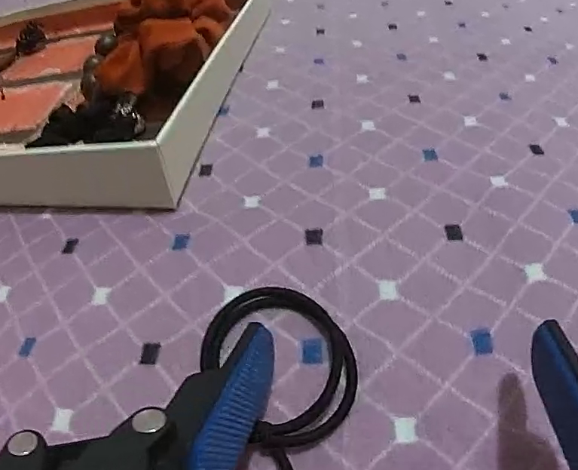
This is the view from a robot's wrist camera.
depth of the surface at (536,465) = 10.5cm
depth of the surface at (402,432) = 12.1cm
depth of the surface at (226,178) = 21.3cm
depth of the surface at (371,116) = 23.5cm
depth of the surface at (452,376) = 13.0cm
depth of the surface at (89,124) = 24.1cm
